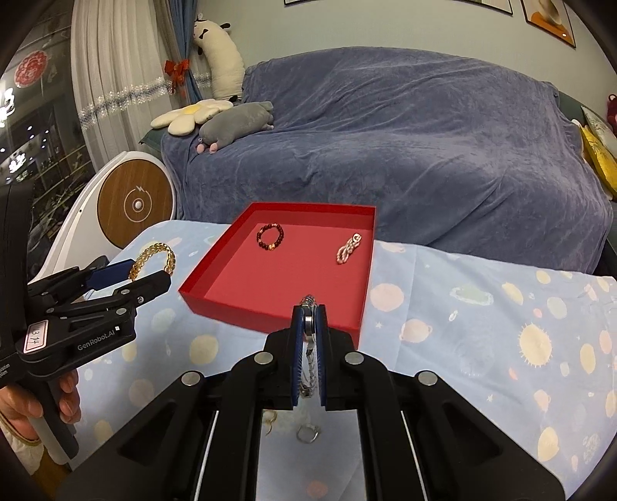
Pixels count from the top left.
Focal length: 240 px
The range from the camera to pixel [284, 251] is 40.1 cm.
The range from the camera to pixel [271, 109] is 117.2 cm.
The range from the camera to pixel [271, 172] is 89.0 cm.
